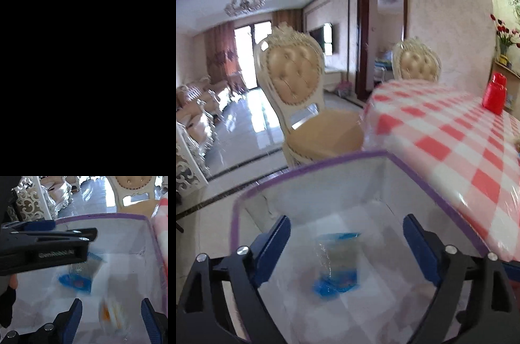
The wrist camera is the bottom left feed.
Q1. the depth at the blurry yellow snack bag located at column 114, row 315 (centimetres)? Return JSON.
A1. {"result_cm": 23.9}

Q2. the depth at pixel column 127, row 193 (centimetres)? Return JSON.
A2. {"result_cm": 89.2}

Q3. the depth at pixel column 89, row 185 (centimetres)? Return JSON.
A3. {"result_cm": 340.1}

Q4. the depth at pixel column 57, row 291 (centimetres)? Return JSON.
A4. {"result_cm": 31.5}

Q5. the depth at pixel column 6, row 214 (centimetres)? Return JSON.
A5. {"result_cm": 164.3}

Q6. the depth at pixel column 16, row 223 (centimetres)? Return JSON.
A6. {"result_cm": 19.4}

